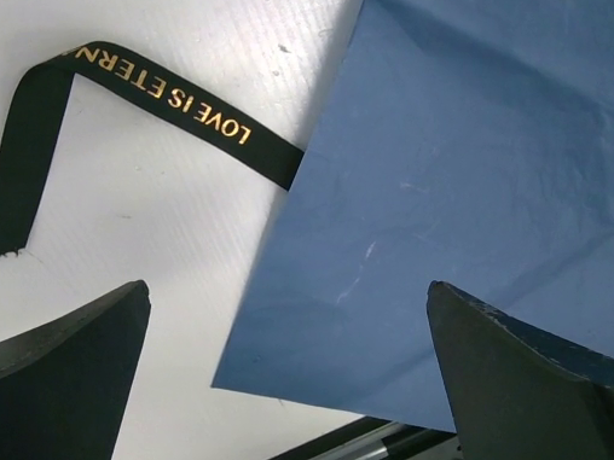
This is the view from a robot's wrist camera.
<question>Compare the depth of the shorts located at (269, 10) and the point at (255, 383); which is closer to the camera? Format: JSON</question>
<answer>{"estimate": null}</answer>
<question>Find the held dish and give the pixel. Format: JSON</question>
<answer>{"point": null}</answer>
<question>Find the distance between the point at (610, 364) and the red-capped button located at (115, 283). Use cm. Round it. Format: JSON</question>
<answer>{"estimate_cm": null}</answer>
<question>Estimate the distance from the camera to the point at (178, 198). Use cm. Round it. Format: JSON</question>
<answer>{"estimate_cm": 27}</answer>
